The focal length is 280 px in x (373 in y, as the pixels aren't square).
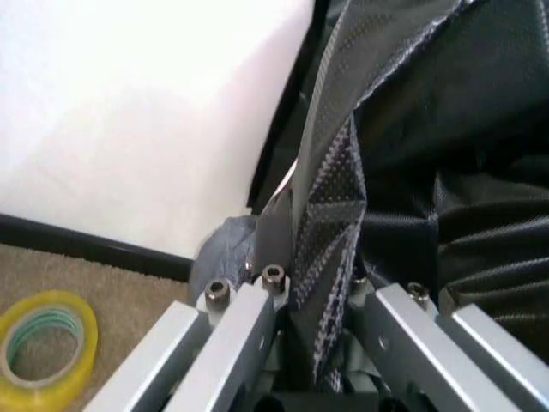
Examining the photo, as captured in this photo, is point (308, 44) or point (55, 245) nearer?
point (308, 44)

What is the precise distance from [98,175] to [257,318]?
0.415 m

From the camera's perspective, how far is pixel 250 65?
1.113 ft

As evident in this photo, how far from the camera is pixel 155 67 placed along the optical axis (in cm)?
32.6

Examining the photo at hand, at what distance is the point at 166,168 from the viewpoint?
408 millimetres

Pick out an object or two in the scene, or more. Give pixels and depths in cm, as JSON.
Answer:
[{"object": "tape roll", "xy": [45, 348], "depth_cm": 40.0}]

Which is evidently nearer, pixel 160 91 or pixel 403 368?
pixel 403 368

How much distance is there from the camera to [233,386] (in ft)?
0.210

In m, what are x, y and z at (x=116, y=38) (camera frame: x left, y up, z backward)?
(0.172, 0.141, -0.304)

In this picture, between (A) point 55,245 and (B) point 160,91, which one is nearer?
(B) point 160,91

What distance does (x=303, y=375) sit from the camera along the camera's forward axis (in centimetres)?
8.6

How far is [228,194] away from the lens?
17.72 inches

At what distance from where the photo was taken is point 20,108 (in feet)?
1.095

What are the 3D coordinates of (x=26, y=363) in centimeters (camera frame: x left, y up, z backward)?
(34.2, -16.0, -38.4)

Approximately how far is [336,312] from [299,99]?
26.9cm

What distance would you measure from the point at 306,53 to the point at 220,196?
217 mm

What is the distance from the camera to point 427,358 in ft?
0.208
